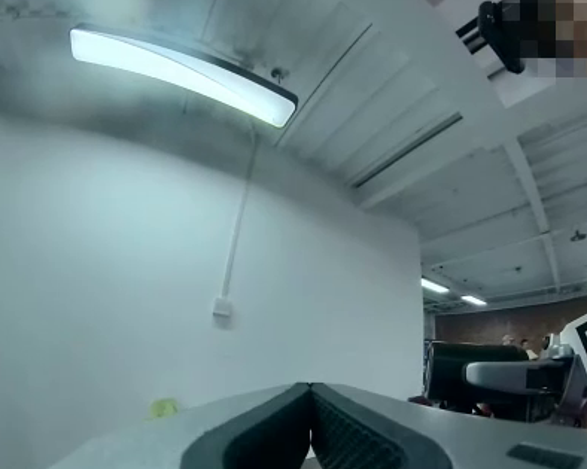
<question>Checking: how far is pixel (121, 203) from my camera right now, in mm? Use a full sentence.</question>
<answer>The scene depth at pixel (121, 203) is 1131 millimeters.</answer>
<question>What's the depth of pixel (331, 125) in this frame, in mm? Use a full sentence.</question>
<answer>Along the camera's viewing axis, pixel (331, 125) is 1596 millimeters out.</answer>
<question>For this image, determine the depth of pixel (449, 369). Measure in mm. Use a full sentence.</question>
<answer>Pixel (449, 369) is at a depth of 184 millimeters.</answer>
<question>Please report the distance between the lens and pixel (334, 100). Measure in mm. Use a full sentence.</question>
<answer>Relative to the camera, pixel (334, 100) sits at a depth of 1407 millimeters.</answer>
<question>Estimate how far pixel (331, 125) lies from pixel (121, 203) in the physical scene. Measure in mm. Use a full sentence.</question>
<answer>Measured in 3D, the distance from pixel (121, 203) to pixel (331, 125) is 1457 millimeters.</answer>
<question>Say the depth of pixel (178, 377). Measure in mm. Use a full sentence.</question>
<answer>The depth of pixel (178, 377) is 940 millimeters.</answer>
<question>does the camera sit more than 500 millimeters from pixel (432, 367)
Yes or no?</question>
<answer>No</answer>
